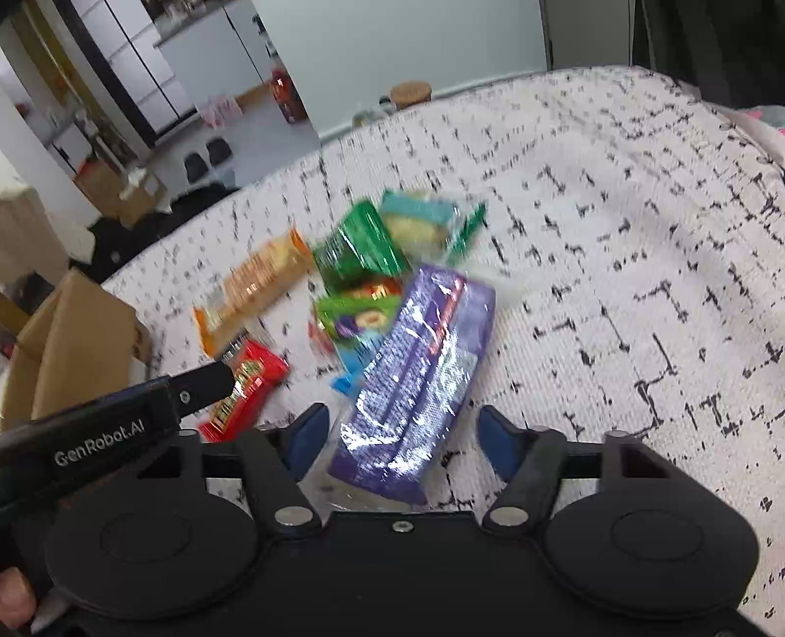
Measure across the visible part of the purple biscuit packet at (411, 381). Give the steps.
Actual size ≈ 4.1 cm
Edge pixels: (370, 365), (462, 401)
Size in pixels = sqrt((462 - 370)^2 + (401 - 365)^2) = 99 px
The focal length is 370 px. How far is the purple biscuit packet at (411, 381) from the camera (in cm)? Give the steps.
Distance from the camera = focal length * actual size / size in pixels = 370 * 4.1 / 99 = 15.3 cm
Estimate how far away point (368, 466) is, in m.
0.127
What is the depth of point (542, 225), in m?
0.202
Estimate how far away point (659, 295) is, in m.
0.157
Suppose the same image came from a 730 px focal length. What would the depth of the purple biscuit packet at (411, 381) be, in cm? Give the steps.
Distance from the camera = focal length * actual size / size in pixels = 730 * 4.1 / 99 = 30.2 cm
